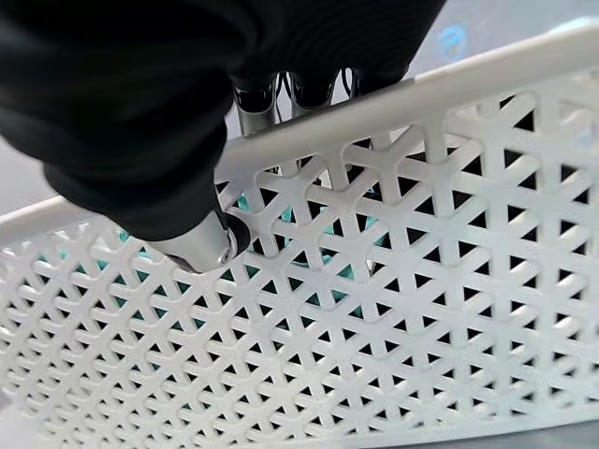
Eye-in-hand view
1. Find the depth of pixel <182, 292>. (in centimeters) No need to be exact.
About 15 cm.
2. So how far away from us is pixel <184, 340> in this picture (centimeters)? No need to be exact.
About 17 cm.
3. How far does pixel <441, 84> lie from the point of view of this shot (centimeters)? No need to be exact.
About 9 cm.
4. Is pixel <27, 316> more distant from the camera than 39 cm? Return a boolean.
False
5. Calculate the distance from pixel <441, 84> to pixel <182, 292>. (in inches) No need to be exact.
About 6 in.
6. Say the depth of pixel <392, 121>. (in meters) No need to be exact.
About 0.09 m.
